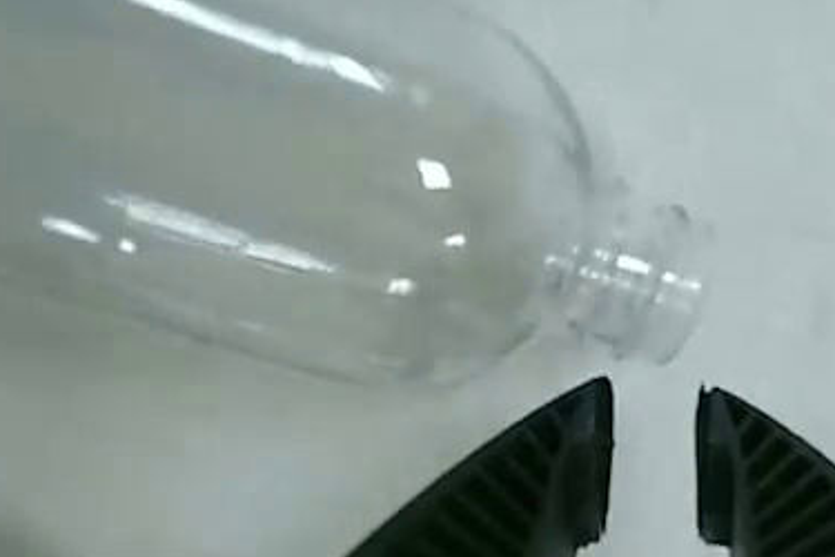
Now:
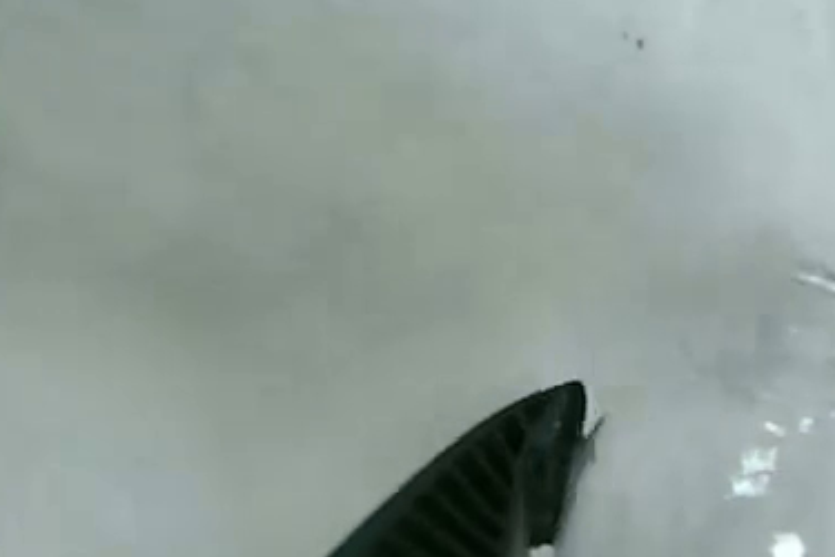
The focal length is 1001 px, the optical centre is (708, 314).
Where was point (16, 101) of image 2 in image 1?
out of view
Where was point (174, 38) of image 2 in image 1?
out of view
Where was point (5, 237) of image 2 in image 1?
out of view
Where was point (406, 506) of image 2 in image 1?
on the gripper
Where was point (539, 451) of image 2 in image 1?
on the gripper
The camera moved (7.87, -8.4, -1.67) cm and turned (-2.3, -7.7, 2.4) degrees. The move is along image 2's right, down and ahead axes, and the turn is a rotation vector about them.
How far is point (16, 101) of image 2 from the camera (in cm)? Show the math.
In image 1: out of view, so can't triangulate
Depth ≈ 13.0 cm
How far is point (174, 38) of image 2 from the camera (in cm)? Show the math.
In image 1: out of view, so can't triangulate
Depth ≈ 12.8 cm
